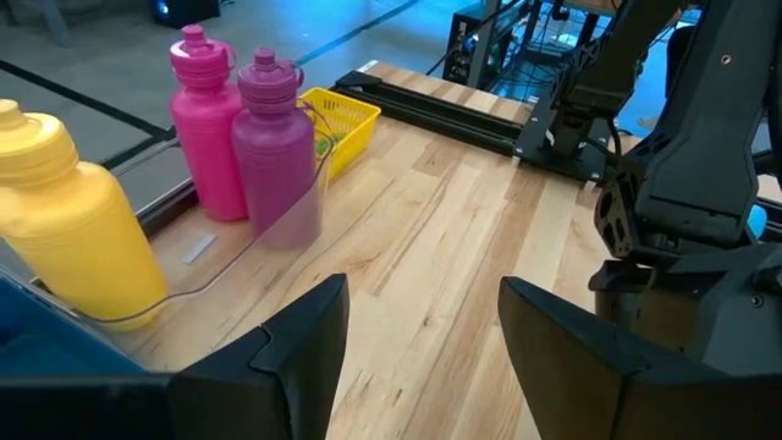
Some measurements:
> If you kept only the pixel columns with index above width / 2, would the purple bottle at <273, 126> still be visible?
no
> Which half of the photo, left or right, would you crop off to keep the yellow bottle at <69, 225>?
right
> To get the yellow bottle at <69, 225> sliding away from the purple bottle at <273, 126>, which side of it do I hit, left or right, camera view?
right
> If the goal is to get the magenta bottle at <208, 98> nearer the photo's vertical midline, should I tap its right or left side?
left
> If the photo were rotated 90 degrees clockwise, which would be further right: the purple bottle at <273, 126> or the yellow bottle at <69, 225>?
the purple bottle
